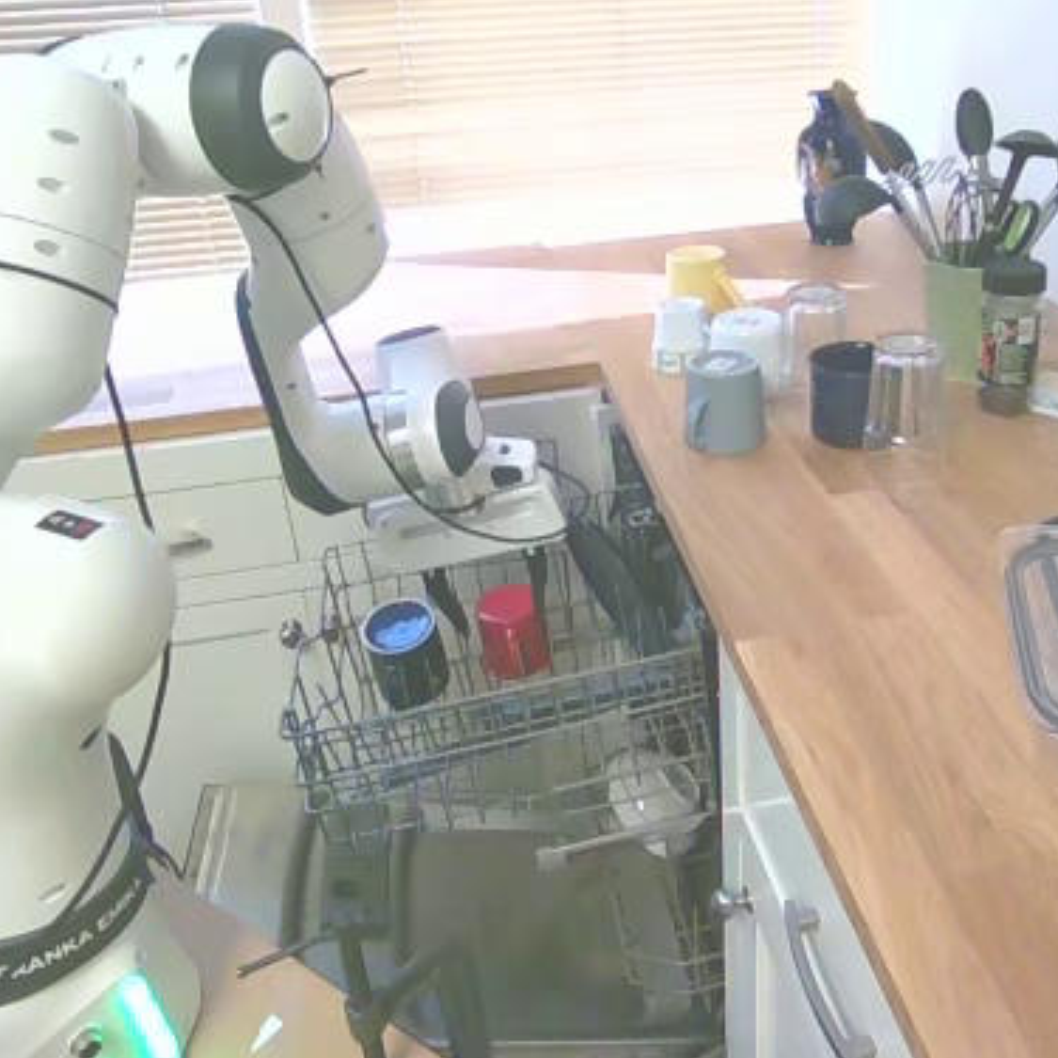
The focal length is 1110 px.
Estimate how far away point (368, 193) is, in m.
0.840
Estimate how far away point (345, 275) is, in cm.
85.7
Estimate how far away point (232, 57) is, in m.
0.654
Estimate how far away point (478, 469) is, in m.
1.108
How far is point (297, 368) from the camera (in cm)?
94.8
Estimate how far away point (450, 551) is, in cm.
116.2
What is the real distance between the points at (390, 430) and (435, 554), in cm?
21.9
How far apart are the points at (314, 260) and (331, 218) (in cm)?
4.0
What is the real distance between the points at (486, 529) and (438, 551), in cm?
5.7
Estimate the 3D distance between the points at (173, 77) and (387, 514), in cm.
57.3
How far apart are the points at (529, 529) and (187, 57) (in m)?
0.616
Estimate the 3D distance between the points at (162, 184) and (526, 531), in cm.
55.9
